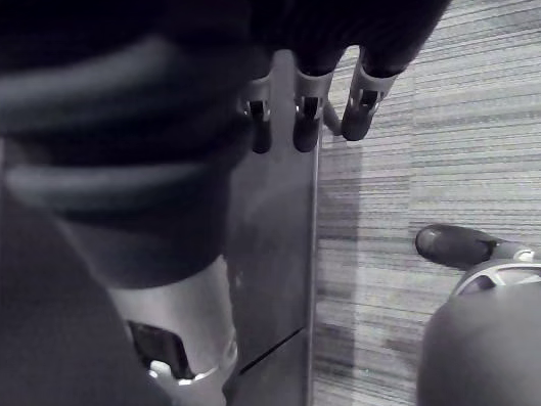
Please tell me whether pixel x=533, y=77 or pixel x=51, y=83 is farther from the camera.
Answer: pixel x=533, y=77
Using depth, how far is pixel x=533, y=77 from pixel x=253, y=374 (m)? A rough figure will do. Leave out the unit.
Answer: 0.61
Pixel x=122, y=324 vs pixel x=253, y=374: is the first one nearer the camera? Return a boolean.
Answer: True
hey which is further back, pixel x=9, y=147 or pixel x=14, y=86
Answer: pixel x=9, y=147
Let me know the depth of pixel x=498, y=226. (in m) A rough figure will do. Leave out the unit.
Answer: 0.51
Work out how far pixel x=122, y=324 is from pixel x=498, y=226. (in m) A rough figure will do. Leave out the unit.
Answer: 0.57
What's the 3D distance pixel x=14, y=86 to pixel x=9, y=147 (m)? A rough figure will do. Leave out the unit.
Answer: 0.09
